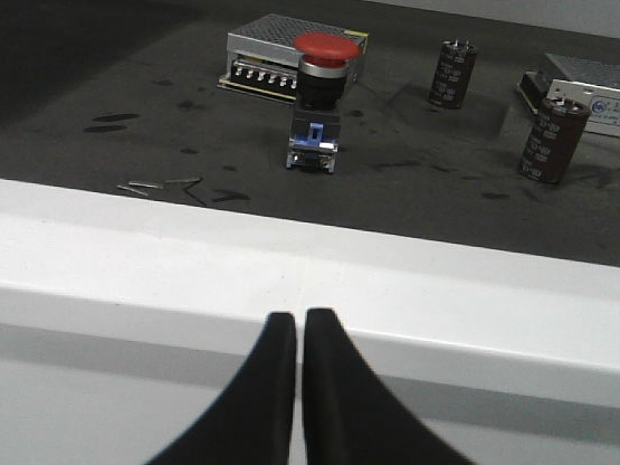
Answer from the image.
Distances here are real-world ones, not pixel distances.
A straight line from the spot at (x=537, y=142) to the spot at (x=379, y=72) would be 22.6 centimeters long.
The spot at (x=379, y=72) appears at a camera distance of 55.2 centimeters.
Of the spot at (x=106, y=323) and the spot at (x=350, y=43), the camera is farther from the spot at (x=350, y=43).
Along the camera's viewing axis, the spot at (x=382, y=236) is 22.5 centimeters out.
The straight-line distance between the spot at (x=350, y=43) and the spot at (x=607, y=255) is 18.7 centimeters.
